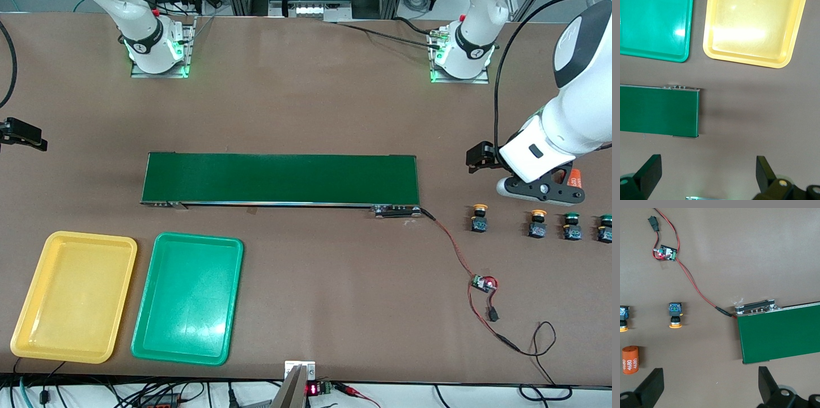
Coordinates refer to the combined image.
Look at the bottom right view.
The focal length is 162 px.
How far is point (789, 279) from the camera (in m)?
0.506
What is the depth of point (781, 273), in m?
0.501
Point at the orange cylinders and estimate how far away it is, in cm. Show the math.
Pixel: (628, 359)
Edge pixels: (630, 346), (630, 374)
Size in pixels = 374 - 346 = 28 px
Real size ~ 8.8 cm
Distance from the camera = focal length * real size / size in pixels = 162 * 8.8 / 28 = 50.9 cm
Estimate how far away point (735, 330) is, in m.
0.537
